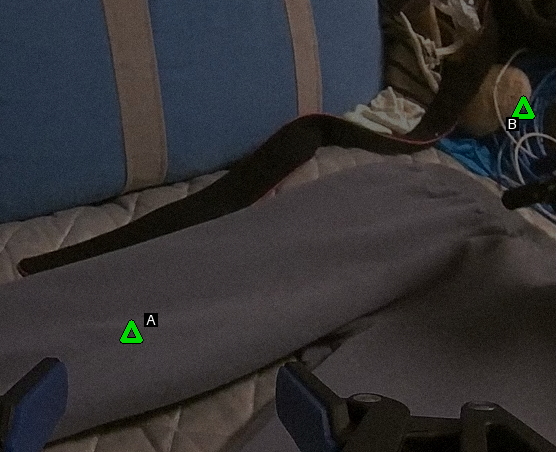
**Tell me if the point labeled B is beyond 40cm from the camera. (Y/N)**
Y

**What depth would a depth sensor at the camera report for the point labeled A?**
around 29.7cm

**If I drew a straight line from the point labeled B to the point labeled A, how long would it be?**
around 63.1cm

